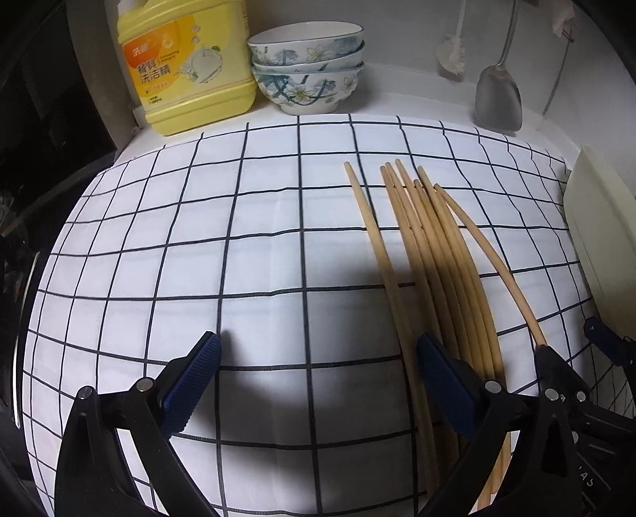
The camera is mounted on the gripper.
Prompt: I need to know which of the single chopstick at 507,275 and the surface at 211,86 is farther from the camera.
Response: the surface at 211,86

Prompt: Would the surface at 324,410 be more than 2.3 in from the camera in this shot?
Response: yes

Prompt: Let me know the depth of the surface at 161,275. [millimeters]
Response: ~133 mm

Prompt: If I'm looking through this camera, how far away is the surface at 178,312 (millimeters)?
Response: ~121 mm

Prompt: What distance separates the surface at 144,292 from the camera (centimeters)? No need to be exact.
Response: ~13 cm

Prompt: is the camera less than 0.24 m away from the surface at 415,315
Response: yes

